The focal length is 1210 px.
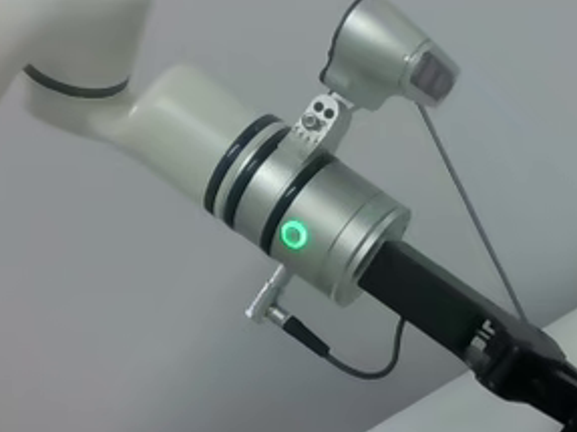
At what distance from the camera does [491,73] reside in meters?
0.879

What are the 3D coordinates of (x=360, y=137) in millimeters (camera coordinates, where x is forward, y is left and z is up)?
(871, -52, 56)

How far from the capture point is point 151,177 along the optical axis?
84.5cm

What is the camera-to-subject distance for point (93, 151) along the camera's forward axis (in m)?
0.836

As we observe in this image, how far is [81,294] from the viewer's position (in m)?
0.847

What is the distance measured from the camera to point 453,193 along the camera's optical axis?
0.886 m

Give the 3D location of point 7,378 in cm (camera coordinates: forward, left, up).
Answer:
(84.6, 19.2, -11.2)

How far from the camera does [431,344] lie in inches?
35.19

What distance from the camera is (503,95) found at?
882 mm

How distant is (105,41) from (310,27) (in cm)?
27.1

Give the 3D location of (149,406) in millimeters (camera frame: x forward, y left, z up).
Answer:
(864, 98, -135)

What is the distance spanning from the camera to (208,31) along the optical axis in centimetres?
84.1

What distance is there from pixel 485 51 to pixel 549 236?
0.146m

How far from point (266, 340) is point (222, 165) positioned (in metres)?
0.285

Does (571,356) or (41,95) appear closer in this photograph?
(41,95)

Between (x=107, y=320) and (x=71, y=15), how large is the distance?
310 millimetres

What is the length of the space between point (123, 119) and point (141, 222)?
0.736ft

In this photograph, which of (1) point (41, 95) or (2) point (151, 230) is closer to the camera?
(1) point (41, 95)

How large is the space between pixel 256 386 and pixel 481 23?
308mm

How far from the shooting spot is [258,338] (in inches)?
34.34
